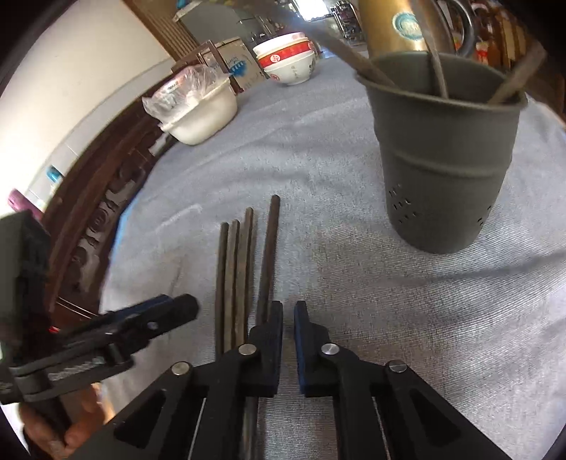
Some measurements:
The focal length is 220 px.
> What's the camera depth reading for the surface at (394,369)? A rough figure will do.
7 centimeters
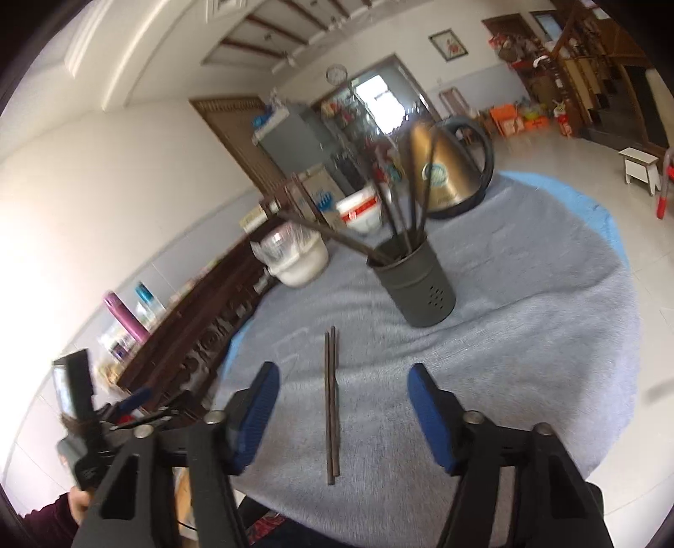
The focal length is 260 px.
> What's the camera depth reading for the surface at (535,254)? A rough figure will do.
26 centimeters
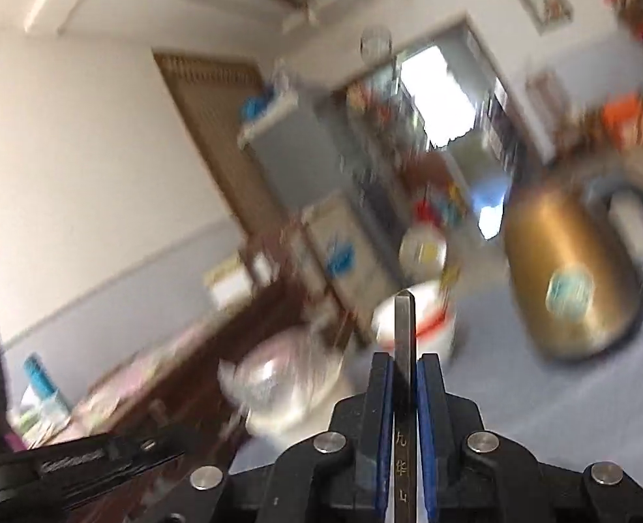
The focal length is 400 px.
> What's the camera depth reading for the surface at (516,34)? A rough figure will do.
354 centimeters
